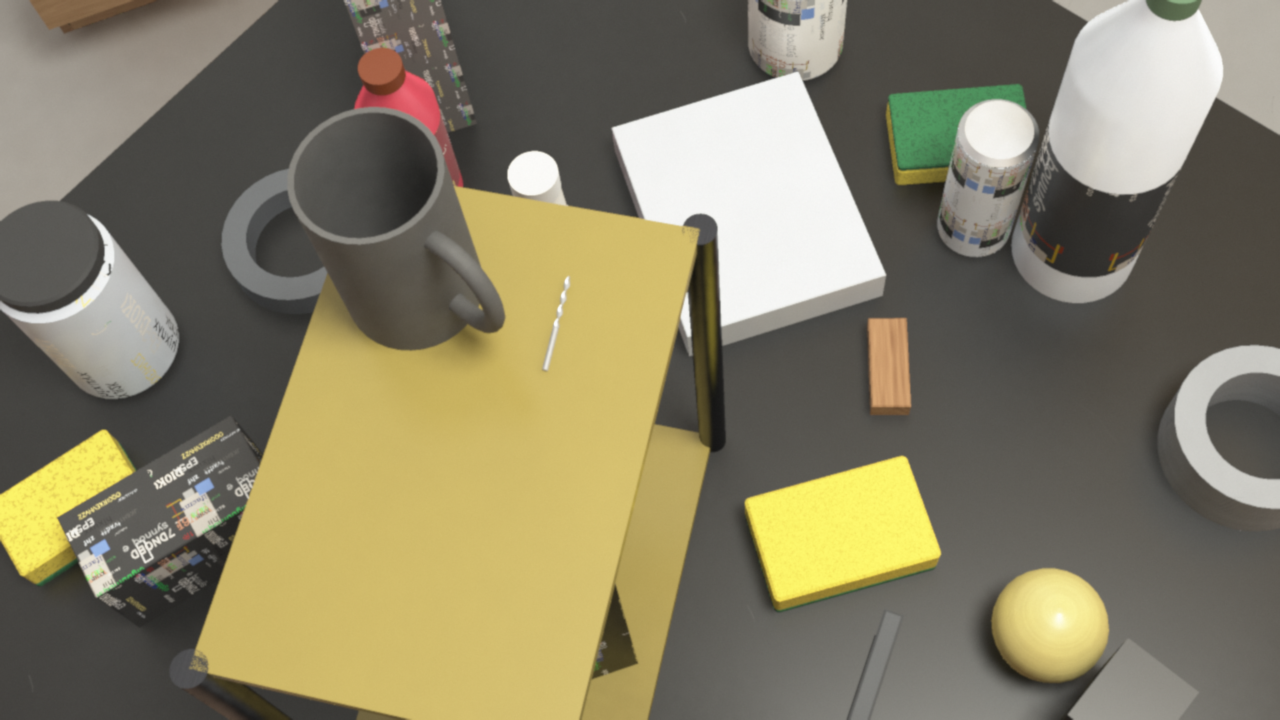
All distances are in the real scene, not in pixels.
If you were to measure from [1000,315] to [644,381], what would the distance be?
427 millimetres

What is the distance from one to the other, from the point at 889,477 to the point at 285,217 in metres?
0.50

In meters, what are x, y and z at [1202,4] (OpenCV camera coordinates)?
(0.784, -0.496, 2.166)

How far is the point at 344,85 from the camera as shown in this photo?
1.24 m

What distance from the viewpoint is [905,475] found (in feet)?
3.42

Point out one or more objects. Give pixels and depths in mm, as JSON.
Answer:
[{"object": "sponge", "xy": [841, 534], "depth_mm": 1027}]

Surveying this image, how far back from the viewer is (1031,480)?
3.501ft

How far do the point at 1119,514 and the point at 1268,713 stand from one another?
15.6 centimetres

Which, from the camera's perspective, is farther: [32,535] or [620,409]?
[32,535]

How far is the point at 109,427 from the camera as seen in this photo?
44.42 inches

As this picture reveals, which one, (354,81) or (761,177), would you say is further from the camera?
(354,81)

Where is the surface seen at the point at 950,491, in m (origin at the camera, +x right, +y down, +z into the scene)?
(0.213, 0.090, 1.068)

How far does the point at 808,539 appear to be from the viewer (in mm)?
1028

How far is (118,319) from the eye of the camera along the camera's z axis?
1054 millimetres

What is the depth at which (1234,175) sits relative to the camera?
1.15 m

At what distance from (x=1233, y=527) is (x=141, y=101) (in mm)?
1684

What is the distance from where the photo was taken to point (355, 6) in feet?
3.45

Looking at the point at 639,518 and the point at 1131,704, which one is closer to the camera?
the point at 1131,704
